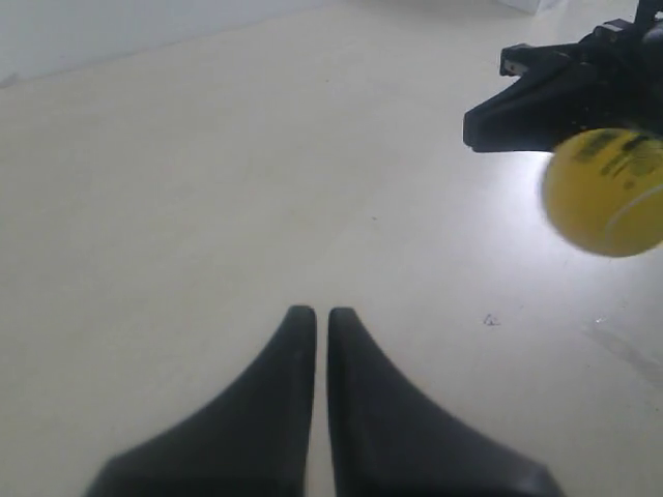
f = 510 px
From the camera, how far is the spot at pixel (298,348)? 9.2 cm
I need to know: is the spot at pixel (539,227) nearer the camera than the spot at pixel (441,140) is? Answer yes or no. yes
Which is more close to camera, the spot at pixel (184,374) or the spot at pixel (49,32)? the spot at pixel (184,374)
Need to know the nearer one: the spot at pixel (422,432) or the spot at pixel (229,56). the spot at pixel (422,432)
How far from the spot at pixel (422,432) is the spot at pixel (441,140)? 51.3 cm
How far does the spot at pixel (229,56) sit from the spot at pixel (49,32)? 20.1 cm
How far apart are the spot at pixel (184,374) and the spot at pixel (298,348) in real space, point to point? 21.6 cm
